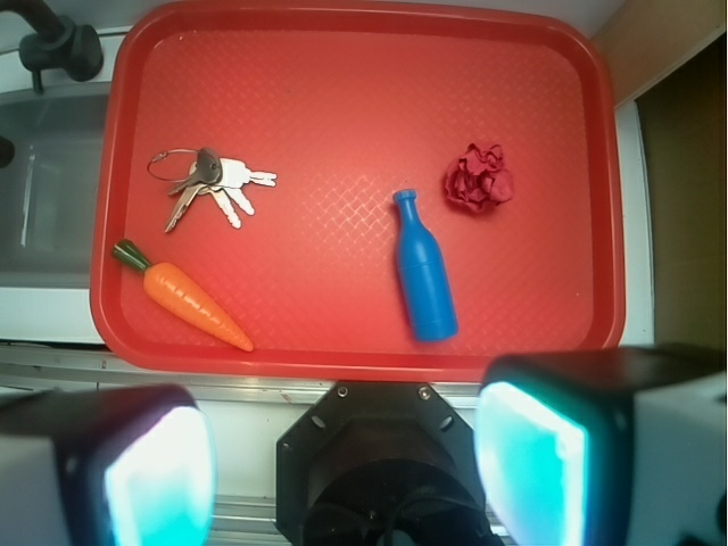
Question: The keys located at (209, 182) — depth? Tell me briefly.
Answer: Approximately 282 mm.

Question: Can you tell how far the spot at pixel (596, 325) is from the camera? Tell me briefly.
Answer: Looks like 286 mm.

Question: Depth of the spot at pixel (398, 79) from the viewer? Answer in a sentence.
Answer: I'd say 303 mm.

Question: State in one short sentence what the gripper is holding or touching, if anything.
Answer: The gripper isn't holding anything.

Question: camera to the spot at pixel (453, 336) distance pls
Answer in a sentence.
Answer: The camera is 287 mm from the spot at pixel (453, 336).

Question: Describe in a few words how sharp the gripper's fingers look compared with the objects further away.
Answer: Fingers blurry, objects fairly sharp

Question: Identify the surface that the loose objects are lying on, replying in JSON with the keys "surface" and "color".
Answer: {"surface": "tray", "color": "red"}

